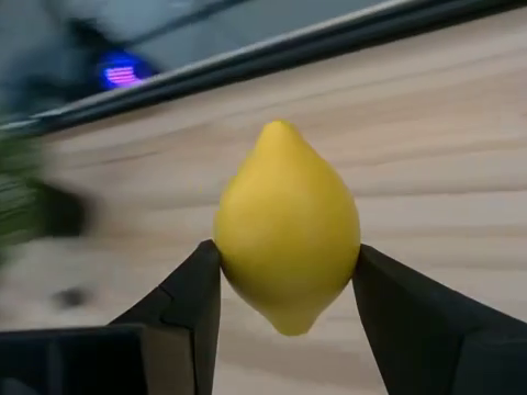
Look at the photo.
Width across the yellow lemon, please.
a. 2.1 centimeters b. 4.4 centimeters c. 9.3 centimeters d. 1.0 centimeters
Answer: b
